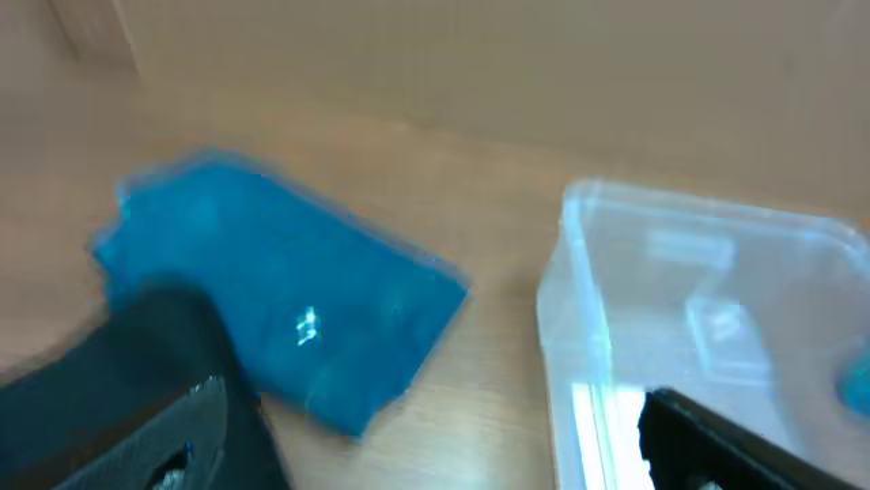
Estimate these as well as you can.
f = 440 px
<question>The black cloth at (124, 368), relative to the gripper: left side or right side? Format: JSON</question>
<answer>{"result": "left"}</answer>
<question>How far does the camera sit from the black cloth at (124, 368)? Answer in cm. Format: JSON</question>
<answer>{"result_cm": 31.0}</answer>
